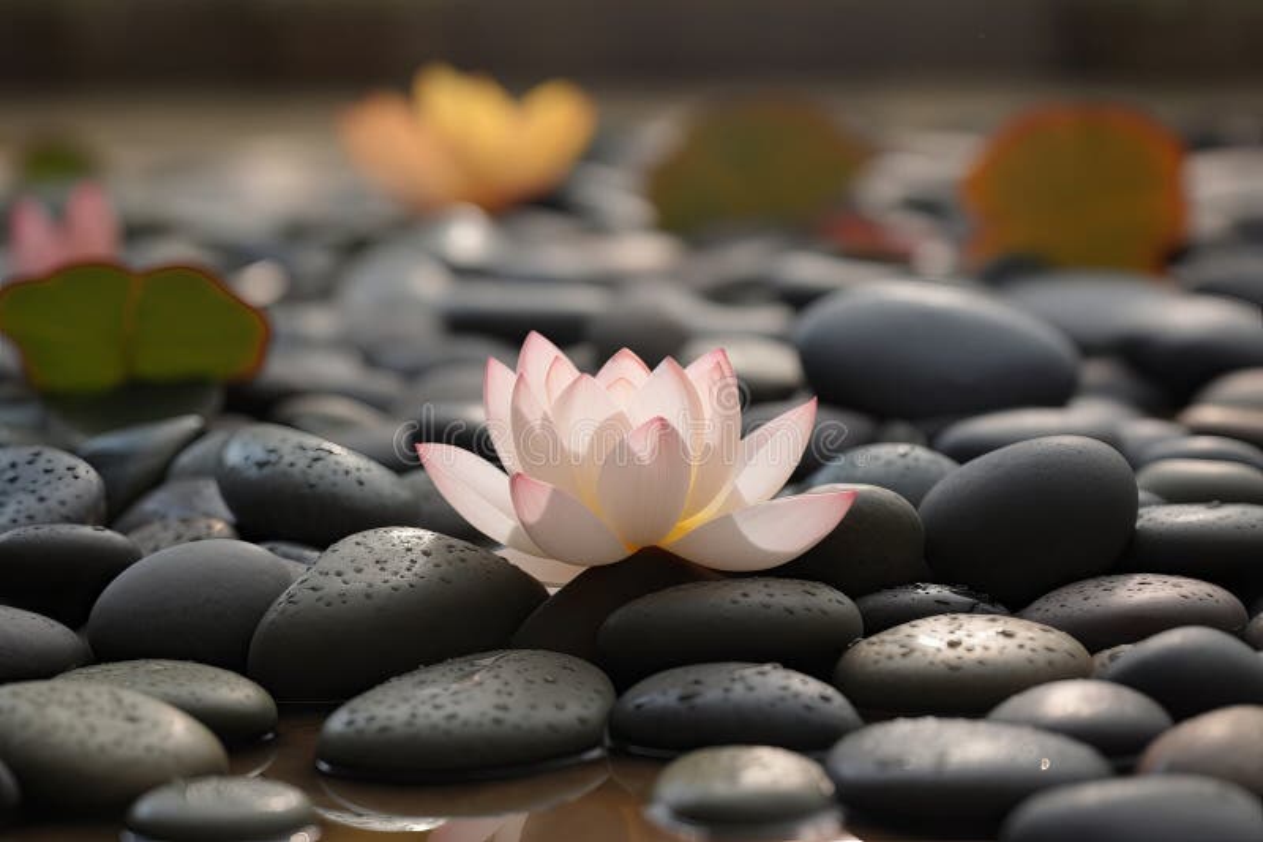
closest between the wet stone with water droplets at <387, 613> and the blurred yellow lotus flower at <468, 138>: The wet stone with water droplets
length (the pink and white lotus flower at <632, 466>): 117 mm
the green lily pad at <755, 166> distance from lens: 1371 mm
